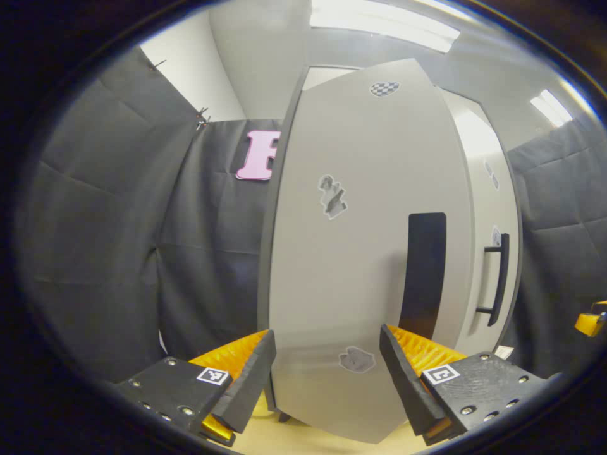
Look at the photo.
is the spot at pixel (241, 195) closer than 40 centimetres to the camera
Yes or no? No.
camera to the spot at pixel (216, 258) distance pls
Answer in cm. 90.4 centimetres.
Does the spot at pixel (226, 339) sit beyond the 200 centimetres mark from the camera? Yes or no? No.
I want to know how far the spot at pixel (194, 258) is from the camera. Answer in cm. 88.9 centimetres.
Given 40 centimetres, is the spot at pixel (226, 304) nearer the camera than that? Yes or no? No.
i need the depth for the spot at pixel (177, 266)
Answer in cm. 86.7 centimetres.
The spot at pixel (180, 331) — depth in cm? 79.7 centimetres.
